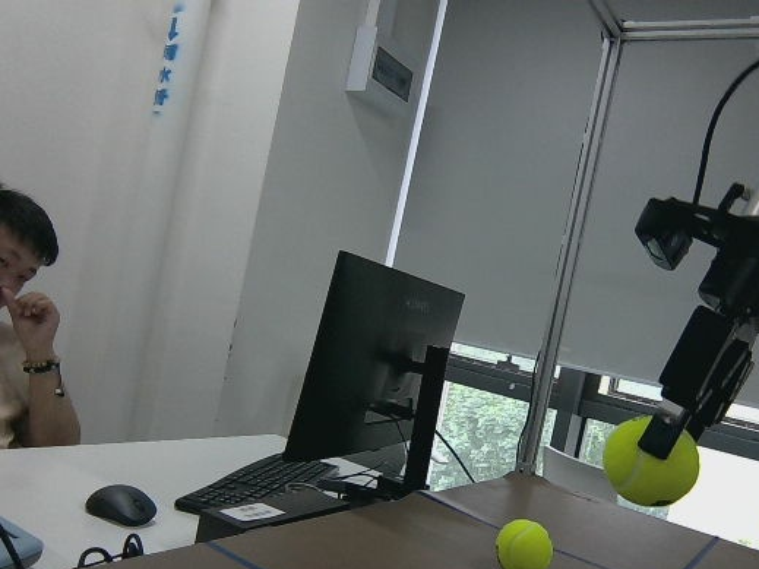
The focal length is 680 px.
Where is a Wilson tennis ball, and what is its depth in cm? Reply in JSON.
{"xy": [651, 481], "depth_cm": 47.7}
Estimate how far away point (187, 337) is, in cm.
220.5
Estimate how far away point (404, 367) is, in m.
1.21
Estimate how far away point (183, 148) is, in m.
2.23
